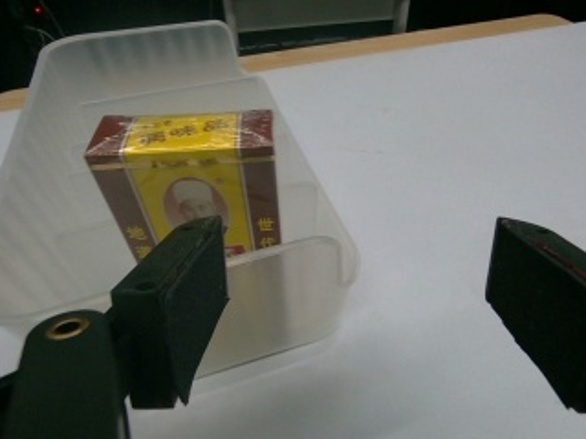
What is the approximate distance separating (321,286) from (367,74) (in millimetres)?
329

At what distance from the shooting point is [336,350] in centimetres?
21.1

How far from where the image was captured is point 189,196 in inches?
5.55

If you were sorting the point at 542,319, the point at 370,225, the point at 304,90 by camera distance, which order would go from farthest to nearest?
the point at 304,90
the point at 370,225
the point at 542,319

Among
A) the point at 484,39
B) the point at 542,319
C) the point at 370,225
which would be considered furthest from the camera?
the point at 484,39

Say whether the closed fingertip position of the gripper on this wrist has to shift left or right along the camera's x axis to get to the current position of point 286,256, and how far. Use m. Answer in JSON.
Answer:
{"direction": "left", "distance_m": 0.019}

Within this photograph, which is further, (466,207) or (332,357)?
(466,207)

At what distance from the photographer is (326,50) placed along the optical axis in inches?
20.50

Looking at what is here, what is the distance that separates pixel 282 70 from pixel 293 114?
9.3 centimetres

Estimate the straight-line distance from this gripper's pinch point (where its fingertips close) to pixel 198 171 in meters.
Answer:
0.057

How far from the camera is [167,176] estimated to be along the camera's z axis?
13.4 centimetres

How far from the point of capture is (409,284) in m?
0.238

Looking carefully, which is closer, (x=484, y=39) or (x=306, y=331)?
(x=306, y=331)

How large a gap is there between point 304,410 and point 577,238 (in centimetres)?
21.5

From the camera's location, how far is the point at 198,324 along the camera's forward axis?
8.4 centimetres

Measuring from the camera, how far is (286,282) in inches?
6.18

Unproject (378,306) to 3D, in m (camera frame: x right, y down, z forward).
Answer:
(0.050, 0.051, 0.228)

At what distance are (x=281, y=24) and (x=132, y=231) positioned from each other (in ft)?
5.157

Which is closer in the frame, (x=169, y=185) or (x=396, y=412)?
(x=169, y=185)

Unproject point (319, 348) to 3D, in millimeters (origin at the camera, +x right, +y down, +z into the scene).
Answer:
(15, 69, 212)

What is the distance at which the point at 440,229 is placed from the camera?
0.881ft

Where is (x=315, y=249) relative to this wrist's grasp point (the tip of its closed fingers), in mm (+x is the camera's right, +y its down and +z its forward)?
(-8, 4, 35)

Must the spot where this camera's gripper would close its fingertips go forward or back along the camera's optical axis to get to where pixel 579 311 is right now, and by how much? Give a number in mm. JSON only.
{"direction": "back", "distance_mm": 45}

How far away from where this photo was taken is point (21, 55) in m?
1.271

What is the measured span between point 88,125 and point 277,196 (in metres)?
0.198

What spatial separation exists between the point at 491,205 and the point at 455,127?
0.104m

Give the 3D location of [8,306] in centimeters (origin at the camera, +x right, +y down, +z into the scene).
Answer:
(-10.4, 3.2, 15.2)
